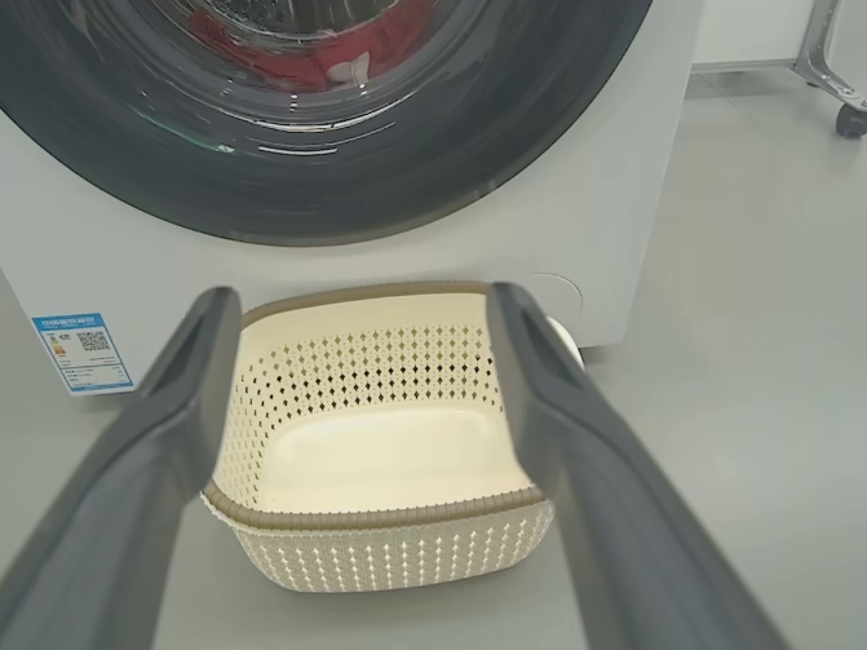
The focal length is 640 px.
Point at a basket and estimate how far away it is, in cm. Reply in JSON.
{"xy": [346, 525], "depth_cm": 40.2}
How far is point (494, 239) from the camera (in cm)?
57.7
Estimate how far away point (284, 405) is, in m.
0.623
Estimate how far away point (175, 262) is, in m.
0.573
